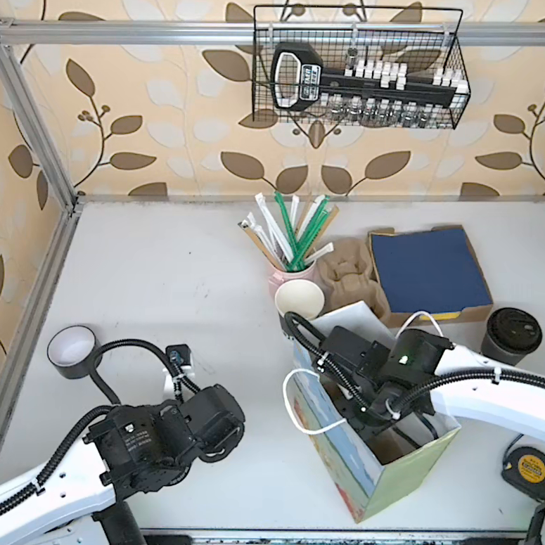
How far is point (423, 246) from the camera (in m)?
1.09
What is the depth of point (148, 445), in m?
0.53
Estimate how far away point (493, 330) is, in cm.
88.7
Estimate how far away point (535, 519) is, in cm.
69.5
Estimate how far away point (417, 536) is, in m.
0.78
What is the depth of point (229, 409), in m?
0.58
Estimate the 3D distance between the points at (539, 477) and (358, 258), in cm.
48.6
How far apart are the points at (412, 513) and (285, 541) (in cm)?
20.1
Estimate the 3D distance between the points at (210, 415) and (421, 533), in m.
0.44
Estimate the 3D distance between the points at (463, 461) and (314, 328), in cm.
37.5
